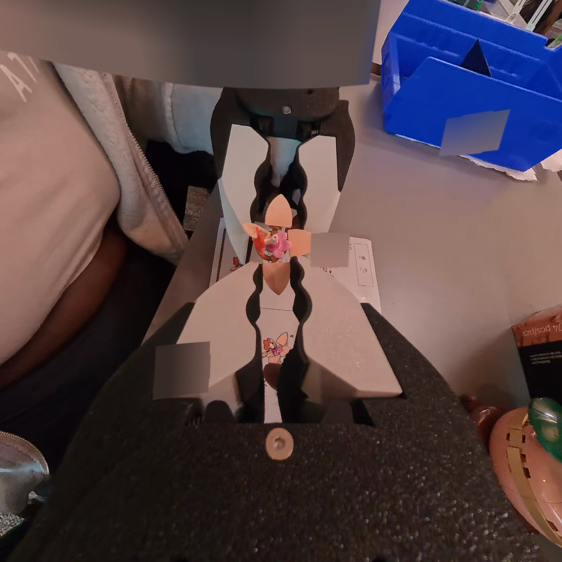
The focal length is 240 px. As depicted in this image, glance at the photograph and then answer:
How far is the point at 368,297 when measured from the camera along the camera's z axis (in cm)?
25.3

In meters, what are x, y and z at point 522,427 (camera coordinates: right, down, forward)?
(0.162, 0.098, 0.158)

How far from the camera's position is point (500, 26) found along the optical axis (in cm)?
39.5

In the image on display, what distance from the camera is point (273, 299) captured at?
0.231m

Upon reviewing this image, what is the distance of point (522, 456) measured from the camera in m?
0.150

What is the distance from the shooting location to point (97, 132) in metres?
0.175

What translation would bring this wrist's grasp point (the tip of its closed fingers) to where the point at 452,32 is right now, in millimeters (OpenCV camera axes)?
(297, -417, 262)

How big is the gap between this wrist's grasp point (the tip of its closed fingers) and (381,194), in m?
0.256

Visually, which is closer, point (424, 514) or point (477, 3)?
point (424, 514)

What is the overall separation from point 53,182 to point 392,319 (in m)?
0.299

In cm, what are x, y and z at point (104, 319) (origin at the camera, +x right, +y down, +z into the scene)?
(-18.3, 4.0, 24.5)

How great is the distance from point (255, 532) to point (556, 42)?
109.4cm

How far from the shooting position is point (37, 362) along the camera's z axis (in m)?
0.206

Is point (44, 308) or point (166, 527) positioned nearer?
point (166, 527)

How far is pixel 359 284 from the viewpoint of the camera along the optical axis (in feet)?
0.847

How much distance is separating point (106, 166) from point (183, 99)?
4.63 inches

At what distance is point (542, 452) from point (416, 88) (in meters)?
0.412

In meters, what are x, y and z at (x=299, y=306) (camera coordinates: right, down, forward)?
(0.008, 0.011, 0.105)

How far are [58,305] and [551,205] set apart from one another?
68.5 cm

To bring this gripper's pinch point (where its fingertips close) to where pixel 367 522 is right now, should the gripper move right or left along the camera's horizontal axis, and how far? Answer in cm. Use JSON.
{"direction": "right", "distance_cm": 1.6}

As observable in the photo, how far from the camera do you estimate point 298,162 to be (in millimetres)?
158

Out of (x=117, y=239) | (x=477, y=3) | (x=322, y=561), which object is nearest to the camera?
(x=322, y=561)

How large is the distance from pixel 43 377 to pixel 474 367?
0.416 metres

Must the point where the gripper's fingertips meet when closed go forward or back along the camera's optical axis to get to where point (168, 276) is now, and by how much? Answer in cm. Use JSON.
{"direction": "forward", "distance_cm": 18.9}

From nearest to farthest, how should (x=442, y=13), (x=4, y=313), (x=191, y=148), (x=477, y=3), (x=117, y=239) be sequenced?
1. (x=4, y=313)
2. (x=117, y=239)
3. (x=191, y=148)
4. (x=442, y=13)
5. (x=477, y=3)

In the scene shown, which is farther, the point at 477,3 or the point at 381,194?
the point at 477,3

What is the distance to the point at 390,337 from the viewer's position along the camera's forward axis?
79mm
